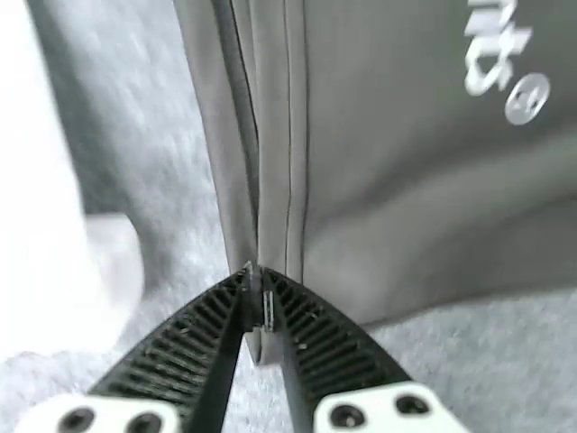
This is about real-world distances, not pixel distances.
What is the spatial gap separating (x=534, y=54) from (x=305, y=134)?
3.06 inches

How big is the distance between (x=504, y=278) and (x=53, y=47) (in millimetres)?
188

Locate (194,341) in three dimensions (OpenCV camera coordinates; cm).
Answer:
(-1.9, 3.0, 9.4)

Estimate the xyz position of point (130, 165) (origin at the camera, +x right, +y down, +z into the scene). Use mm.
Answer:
(-55, -17, 153)

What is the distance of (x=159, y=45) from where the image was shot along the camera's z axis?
0.140 meters

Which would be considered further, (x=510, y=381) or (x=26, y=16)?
(x=510, y=381)

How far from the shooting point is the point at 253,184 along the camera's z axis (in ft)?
0.475

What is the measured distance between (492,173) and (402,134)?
0.036m

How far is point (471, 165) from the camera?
0.143 meters

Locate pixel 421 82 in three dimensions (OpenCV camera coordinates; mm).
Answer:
(46, -41, 132)

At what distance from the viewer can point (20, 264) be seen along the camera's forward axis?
0.439 ft

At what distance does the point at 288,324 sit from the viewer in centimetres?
10.0

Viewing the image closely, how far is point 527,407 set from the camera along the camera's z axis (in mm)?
189

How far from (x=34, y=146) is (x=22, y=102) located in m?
0.014

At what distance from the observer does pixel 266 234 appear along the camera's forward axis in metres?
0.149

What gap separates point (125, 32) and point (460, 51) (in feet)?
0.359

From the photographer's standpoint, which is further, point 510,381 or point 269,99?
point 510,381

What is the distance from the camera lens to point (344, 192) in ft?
0.476

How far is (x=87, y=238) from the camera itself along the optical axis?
129mm

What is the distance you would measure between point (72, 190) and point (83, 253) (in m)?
0.020
